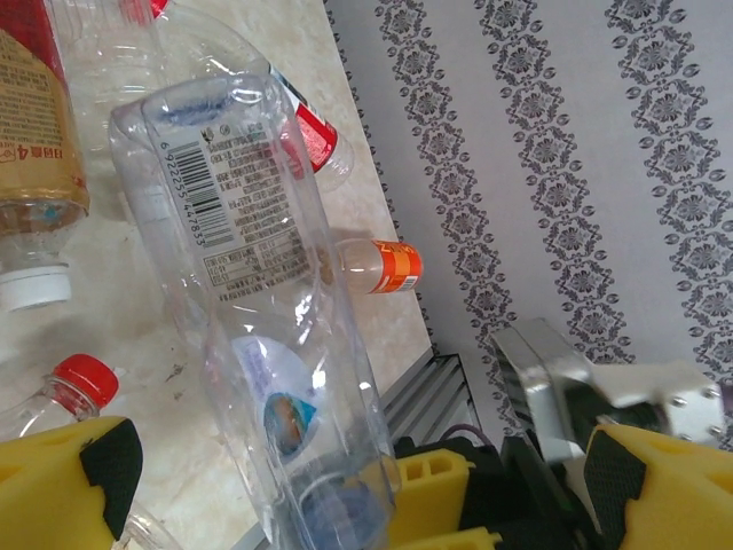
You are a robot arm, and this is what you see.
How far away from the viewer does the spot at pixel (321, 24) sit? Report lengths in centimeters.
58.1

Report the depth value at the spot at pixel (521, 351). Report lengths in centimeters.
16.3

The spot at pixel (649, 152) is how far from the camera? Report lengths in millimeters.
527

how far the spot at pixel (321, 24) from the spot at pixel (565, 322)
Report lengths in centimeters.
51.5

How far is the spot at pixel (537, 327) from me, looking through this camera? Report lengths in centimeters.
17.7

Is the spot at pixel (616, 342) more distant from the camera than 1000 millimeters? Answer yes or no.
No

